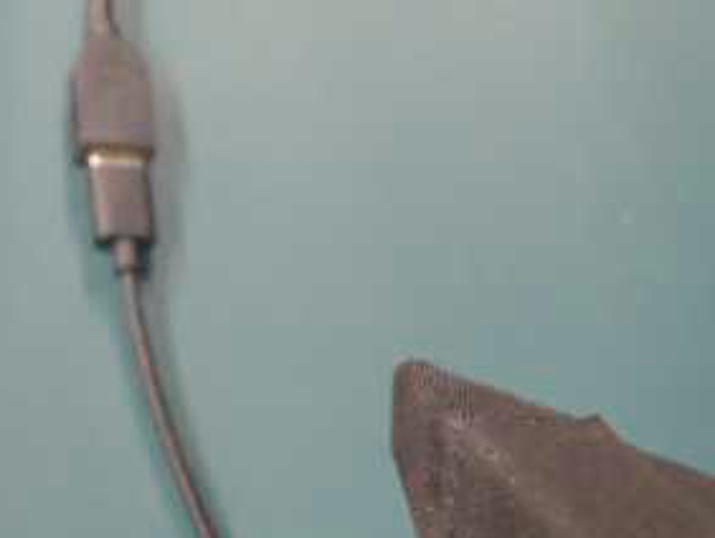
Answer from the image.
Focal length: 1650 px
1. From point (564, 303), how far is point (112, 303)? (in inches)
Just about 3.8 in.
2. please estimate depth for point (508, 265)
(in inches)
The depth is 14.4 in.
3. distance camera point (224, 483)
(in inches)
13.1 in.
4. What is the distance between the camera and point (647, 52)? (in inches)
15.7 in from the camera.
5. I need to know: is point (564, 303) over 6.9 in from the camera?
Yes
6. What depth does the camera see point (680, 247) at? (in inches)
Its depth is about 14.7 in.
